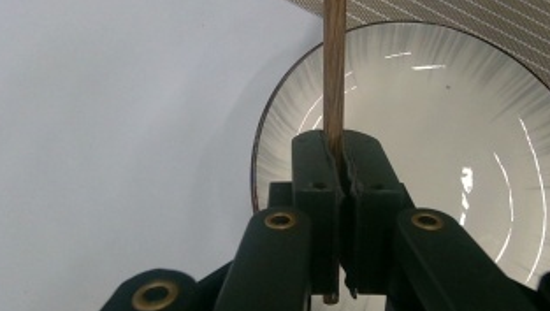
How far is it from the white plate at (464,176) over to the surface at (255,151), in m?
0.123 metres
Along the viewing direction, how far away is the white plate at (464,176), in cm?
20.9 centimetres
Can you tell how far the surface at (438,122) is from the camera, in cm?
21.9 centimetres
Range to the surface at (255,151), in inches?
6.9 inches
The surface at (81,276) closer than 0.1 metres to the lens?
no
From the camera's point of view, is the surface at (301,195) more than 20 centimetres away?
no
